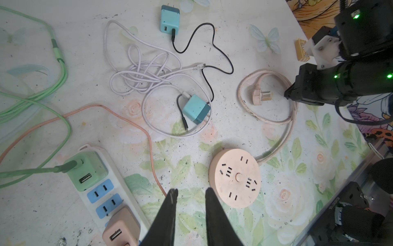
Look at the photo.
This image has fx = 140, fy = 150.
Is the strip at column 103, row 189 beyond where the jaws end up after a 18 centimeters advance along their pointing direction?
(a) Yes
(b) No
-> b
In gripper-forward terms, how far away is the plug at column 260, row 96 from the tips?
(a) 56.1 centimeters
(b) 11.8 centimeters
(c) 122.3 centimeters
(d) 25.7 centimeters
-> d
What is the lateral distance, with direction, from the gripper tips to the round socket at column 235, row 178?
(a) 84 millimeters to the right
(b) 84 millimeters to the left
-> a
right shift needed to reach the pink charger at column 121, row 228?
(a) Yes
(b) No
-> b
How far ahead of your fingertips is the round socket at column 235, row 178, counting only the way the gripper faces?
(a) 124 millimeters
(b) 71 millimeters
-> a
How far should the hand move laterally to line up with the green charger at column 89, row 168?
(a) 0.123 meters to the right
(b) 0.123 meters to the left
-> b
